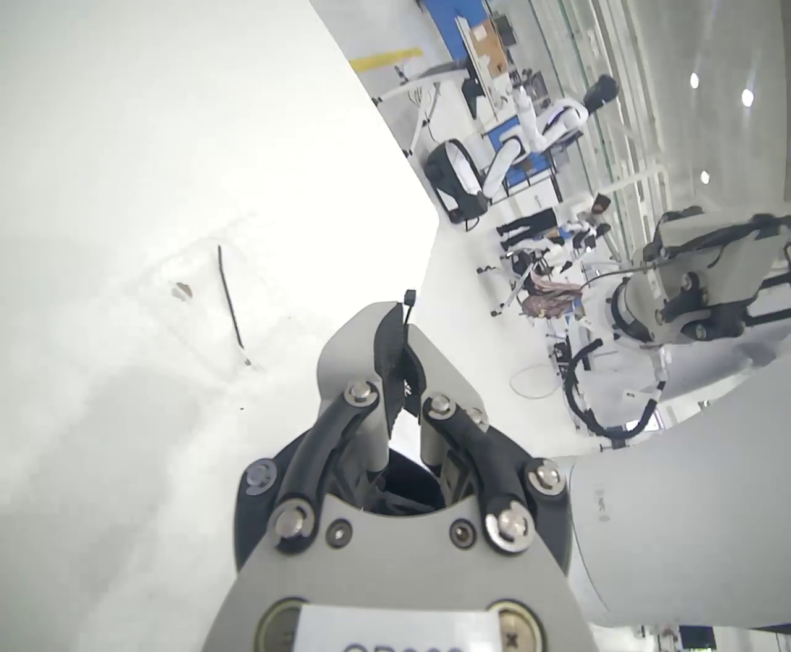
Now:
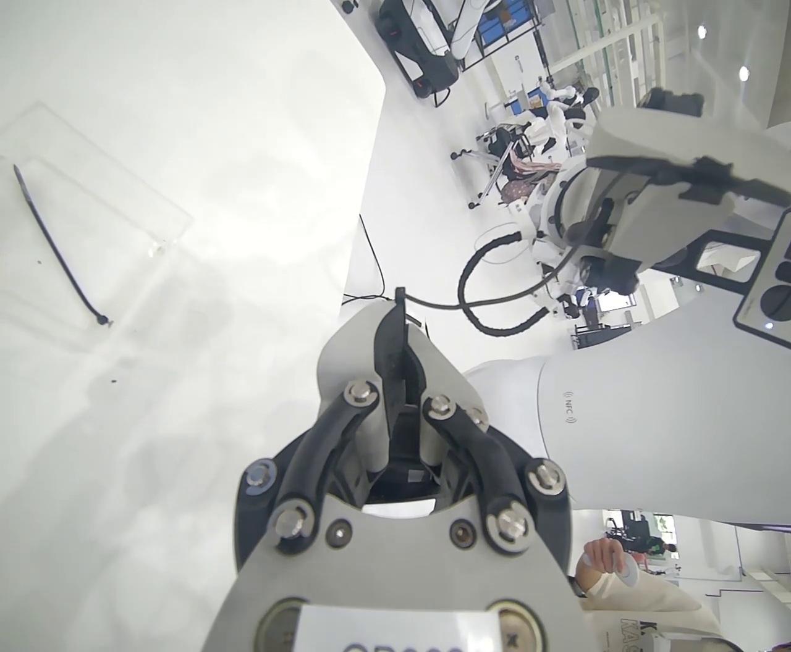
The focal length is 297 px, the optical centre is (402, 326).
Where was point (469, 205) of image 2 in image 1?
[492, 313]
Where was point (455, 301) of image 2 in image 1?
hidden
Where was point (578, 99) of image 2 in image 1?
[591, 232]
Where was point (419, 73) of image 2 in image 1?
[455, 205]
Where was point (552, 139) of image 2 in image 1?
[569, 263]
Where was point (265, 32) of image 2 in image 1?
[366, 181]
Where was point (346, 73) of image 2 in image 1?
[413, 209]
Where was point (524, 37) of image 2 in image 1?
[543, 182]
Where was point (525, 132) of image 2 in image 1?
[544, 256]
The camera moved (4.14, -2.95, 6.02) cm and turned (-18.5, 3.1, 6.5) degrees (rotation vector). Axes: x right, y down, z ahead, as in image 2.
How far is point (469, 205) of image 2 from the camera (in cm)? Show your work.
Same point in image 1: (492, 313)
Lens distortion: small
Corrected for the turn = (492, 313) rotated by (18.5, -3.1, -6.5) degrees = (473, 203)
Shift in x = 473 - 469 = 4 px, too small to triangulate
Depth ≈ 293.6 cm
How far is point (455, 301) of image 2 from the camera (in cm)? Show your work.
Same point in image 1: hidden, so can't triangulate
Depth ≈ 232.2 cm
